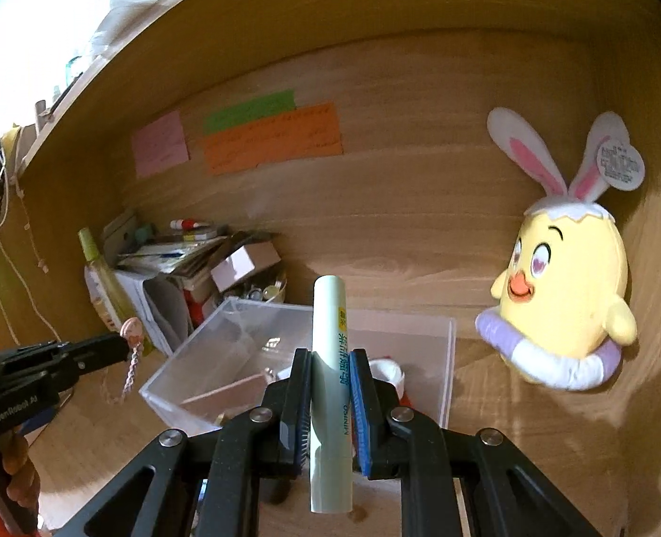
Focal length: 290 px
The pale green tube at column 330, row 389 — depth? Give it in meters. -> Relative to the camera, the pale green tube at column 330, row 389 sits at a depth of 0.107 m.
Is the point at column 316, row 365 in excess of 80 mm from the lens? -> yep
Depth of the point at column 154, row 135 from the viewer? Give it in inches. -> The point at column 154, row 135 appears at a camera distance of 15.4 in.
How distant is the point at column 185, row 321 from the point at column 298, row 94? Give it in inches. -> The point at column 185, row 321 lies at a distance from the point at column 298, row 94 of about 13.4 in.
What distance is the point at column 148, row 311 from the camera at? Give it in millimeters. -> The range from the camera to the point at column 148, row 311 is 331 mm.
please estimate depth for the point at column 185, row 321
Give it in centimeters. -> Measured from the camera, the point at column 185, row 321 is 38.1 cm away.
